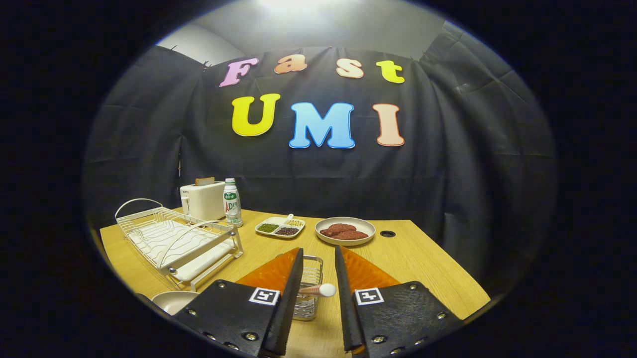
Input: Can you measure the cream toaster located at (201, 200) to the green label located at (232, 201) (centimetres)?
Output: 12.1
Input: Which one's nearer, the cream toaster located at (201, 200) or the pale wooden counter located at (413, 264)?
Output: pale wooden counter
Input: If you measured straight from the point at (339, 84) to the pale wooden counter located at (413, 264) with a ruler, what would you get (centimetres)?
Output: 102.9
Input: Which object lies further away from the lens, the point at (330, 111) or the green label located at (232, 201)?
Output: point at (330, 111)
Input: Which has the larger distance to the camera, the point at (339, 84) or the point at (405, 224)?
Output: point at (339, 84)
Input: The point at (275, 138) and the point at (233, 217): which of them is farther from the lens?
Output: point at (275, 138)
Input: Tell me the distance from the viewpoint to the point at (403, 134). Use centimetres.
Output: 77.2
